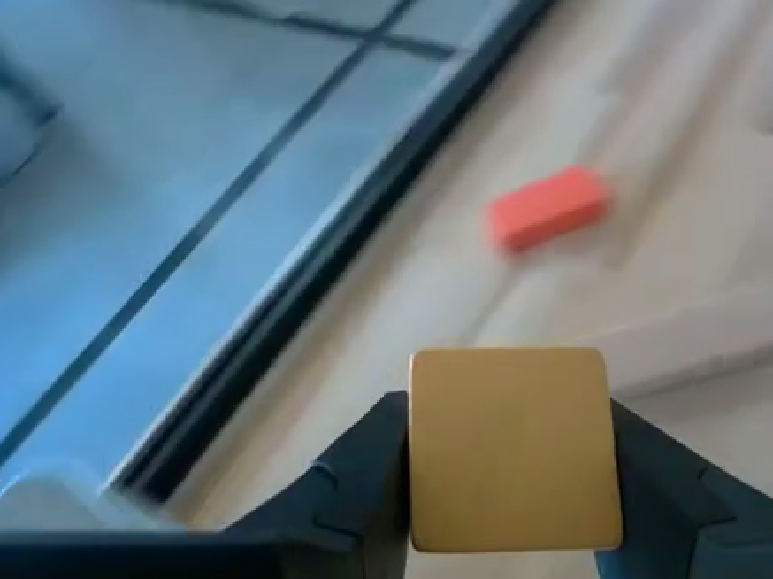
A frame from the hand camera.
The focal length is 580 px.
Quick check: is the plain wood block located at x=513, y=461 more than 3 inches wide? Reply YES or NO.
NO

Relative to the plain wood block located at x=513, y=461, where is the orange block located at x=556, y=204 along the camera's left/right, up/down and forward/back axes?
right by 1.9 inches; up by 3.3 inches; forward by 8.7 inches

